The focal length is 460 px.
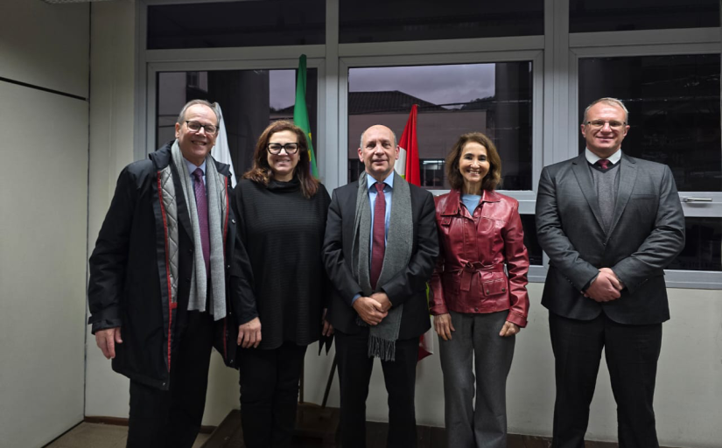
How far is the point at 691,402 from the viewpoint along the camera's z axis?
2.58m

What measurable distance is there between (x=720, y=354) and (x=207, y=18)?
3.72 metres

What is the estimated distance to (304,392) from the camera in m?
2.88

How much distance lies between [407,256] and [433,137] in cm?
114

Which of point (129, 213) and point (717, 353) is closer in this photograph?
point (129, 213)

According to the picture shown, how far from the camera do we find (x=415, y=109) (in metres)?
2.69

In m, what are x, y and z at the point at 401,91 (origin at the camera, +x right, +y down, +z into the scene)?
(0.25, -0.84, 2.89)

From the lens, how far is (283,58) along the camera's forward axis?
2914mm

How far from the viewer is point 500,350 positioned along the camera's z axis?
6.57 feet

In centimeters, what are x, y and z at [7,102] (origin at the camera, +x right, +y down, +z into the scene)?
(-182, -62, 235)

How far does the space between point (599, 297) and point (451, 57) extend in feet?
5.46

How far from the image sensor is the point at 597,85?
2.73m

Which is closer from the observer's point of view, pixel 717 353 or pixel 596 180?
pixel 596 180

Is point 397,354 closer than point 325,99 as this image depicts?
Yes

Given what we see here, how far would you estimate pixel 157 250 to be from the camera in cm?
178

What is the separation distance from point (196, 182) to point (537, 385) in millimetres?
2235

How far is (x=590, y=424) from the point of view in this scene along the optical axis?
8.74 feet

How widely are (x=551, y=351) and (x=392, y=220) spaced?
147 centimetres

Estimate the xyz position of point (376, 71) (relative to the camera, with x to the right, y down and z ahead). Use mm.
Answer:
(100, -972, 2902)

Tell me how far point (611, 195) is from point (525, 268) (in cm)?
48

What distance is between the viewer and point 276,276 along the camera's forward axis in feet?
6.48
